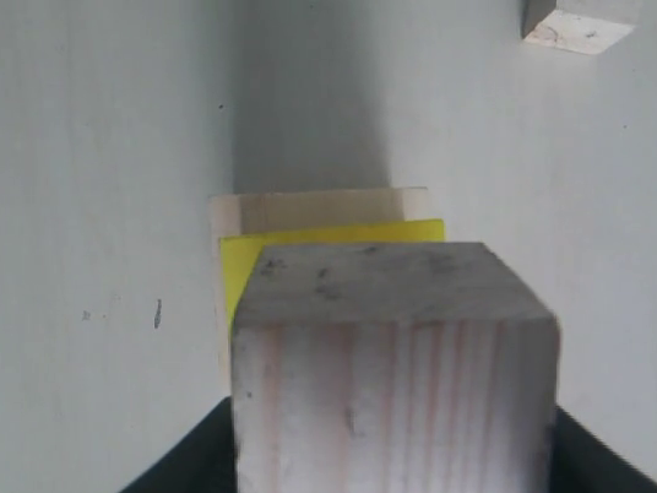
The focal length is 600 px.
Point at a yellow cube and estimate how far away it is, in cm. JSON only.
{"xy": [242, 263], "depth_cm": 15.8}
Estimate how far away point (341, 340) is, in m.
0.08
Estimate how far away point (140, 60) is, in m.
0.29
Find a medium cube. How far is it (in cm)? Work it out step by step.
Location: (397, 416)
Edges: (232, 415), (555, 415)
Span in the image = 555 - 232 = 323 px
Physical span: about 4.6 cm
Distance = focal length * physical span / span in the image = 600 * 4.6 / 323 = 8.5 cm
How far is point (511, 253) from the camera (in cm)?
31.1
